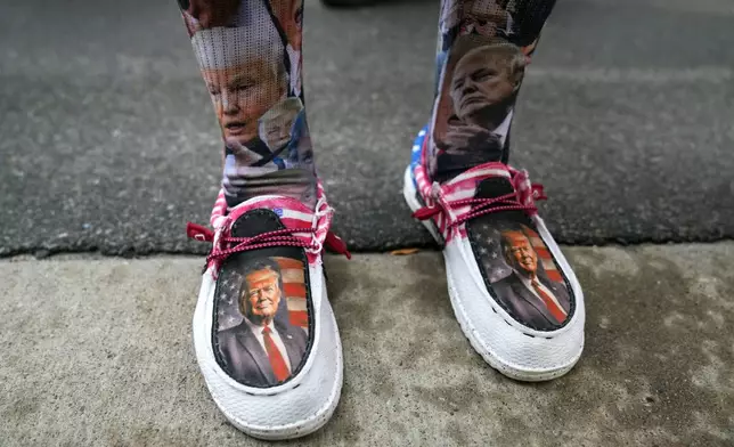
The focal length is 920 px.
the white slip-on shoe at (269, 317) physical width: 10.4 cm
distance camera to the rope shoelace at (263, 242): 71.7 cm
est. distance the white slip-on shoe at (269, 317) to the rope shoelace at (263, 242): 6.7 cm
